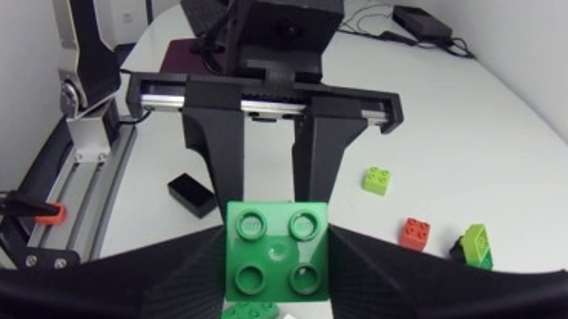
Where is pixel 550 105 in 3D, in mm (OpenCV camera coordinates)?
(637, -121, 650)

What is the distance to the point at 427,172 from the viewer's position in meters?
0.509

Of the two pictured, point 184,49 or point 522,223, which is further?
point 184,49

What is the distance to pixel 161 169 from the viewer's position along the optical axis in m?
0.488

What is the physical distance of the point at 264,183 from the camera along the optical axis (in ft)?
1.569

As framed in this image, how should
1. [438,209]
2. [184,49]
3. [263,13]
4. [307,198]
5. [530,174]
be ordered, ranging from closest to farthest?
[263,13] → [307,198] → [438,209] → [530,174] → [184,49]

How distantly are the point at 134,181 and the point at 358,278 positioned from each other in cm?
45.4

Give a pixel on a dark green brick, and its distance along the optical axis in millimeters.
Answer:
[277, 249], 101 millimeters

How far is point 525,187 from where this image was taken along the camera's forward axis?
1.584 ft

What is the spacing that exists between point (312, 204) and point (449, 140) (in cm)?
55.4

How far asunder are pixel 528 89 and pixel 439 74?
249 millimetres

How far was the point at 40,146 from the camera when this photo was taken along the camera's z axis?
1.593 meters

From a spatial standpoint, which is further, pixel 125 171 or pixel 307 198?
pixel 125 171

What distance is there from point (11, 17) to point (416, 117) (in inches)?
68.77

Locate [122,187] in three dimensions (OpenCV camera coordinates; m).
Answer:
(-0.227, 0.042, 0.453)

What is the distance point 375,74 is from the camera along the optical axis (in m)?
0.774

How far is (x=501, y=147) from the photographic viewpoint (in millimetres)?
569

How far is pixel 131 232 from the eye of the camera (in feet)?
1.298
